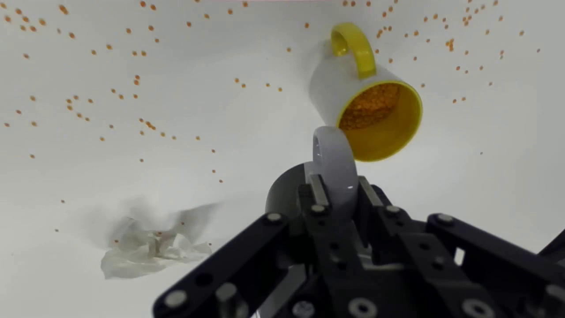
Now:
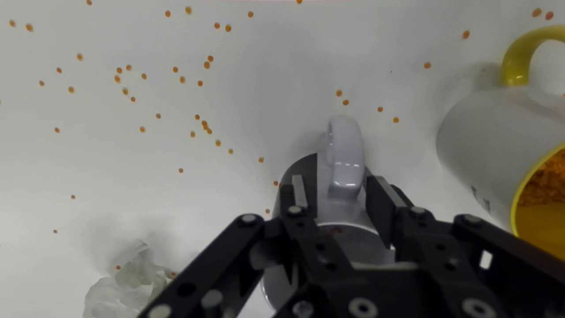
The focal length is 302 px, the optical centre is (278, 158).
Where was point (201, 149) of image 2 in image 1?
[152, 141]
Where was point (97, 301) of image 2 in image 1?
[112, 266]
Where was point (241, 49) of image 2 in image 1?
[159, 67]
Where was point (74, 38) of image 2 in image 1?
[24, 86]
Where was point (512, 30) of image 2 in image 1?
[334, 18]
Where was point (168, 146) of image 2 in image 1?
[126, 146]
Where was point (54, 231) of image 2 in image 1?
[55, 230]
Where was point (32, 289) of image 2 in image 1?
[51, 277]
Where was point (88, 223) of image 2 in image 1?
[81, 217]
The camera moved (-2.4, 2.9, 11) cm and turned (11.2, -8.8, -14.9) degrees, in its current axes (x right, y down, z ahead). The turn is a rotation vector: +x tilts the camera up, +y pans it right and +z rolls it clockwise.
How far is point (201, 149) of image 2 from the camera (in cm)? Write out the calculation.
Match in image 1: (152, 141)
Lens distortion: small
Without the rotation = (152, 141) rotated by (-11.2, 8.8, 14.9) degrees = (204, 175)
Disparity in y = 175 - 149 = 26 px
Pixels from centre = 175 - 158 = 17 px
Depth = (focal length * move down - pixels from centre * move ahead) / disparity = (302 * 2.9 - 17 * 11) / 26 = (875.8 - 187) / 26 = 688.8 / 26 = 26.5 cm
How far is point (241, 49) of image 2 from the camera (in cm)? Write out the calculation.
Match in image 1: (159, 67)
Lens distortion: small
Without the rotation = (159, 67) rotated by (-11.2, 8.8, 14.9) degrees = (231, 111)
Disparity in y = 111 - 49 = 62 px
Pixels from centre = 111 - 158 = -47 px
Depth = (focal length * move down - pixels from centre * move ahead) / disparity = (302 * 2.9 - (-47) * 11) / 62 = (875.8 - (-517)) / 62 = 1392.8 / 62 = 22.5 cm
